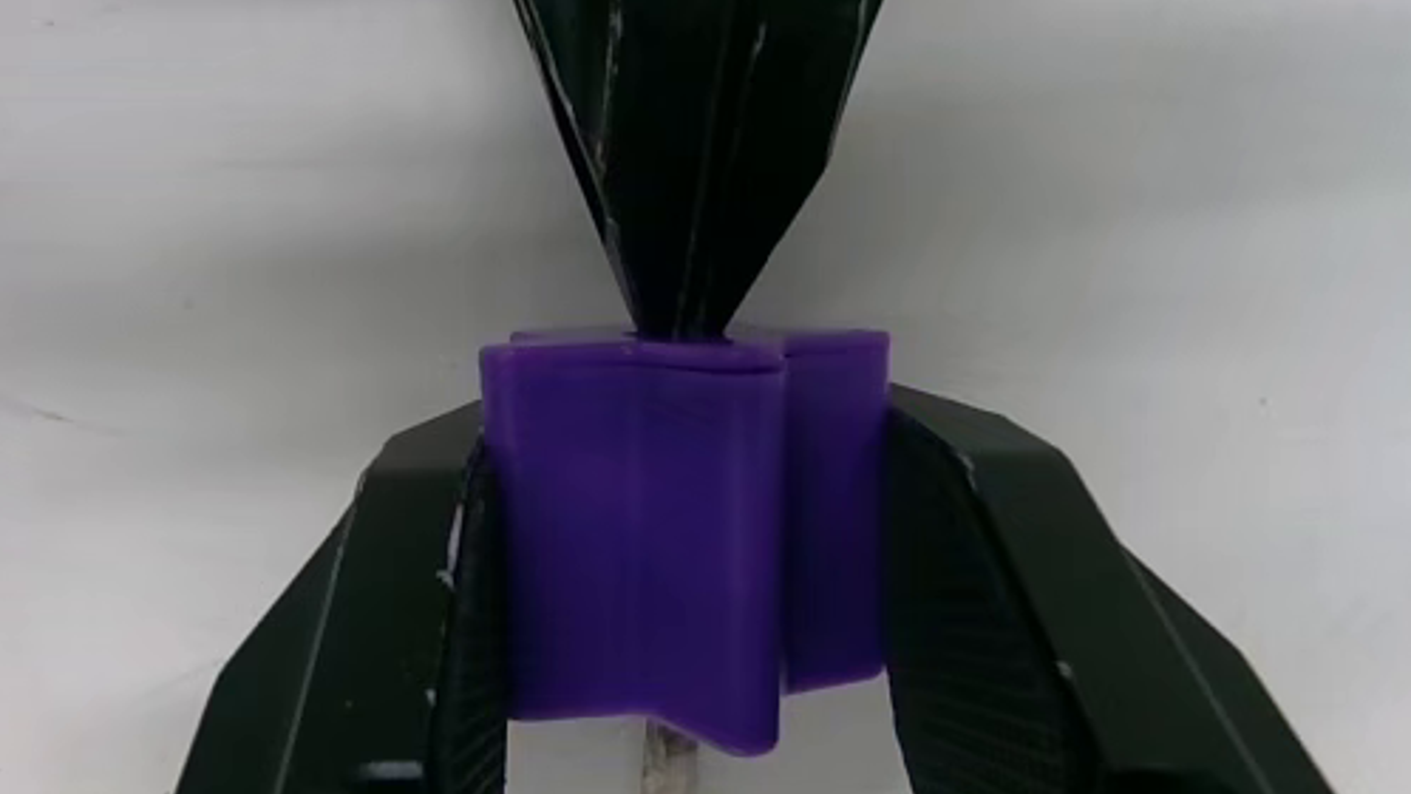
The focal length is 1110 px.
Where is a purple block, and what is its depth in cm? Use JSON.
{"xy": [687, 537], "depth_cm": 8.2}
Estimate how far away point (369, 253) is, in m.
0.106
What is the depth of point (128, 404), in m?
0.105
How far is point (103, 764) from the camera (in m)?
0.105
